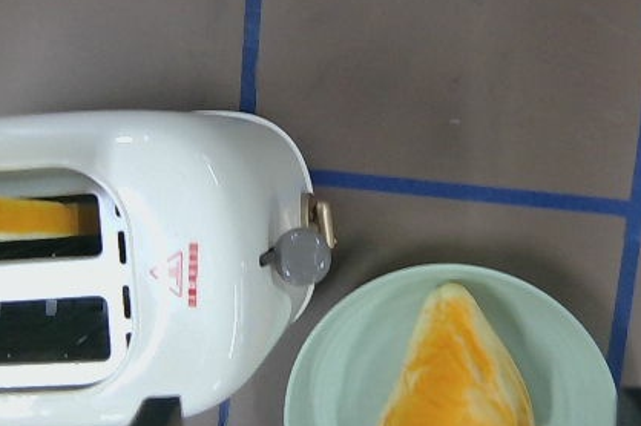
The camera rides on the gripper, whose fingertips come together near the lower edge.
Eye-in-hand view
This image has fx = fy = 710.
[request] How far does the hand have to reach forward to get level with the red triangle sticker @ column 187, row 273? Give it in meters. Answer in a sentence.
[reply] Along where the gripper points, the separation between its tips and the red triangle sticker @ column 187, row 273 is 0.119 meters.
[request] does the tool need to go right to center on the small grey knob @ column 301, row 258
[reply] no
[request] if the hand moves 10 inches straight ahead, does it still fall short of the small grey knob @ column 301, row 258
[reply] no
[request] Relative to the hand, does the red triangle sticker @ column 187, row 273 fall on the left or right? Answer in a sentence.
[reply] Measured against the claw, the red triangle sticker @ column 187, row 273 lies left.
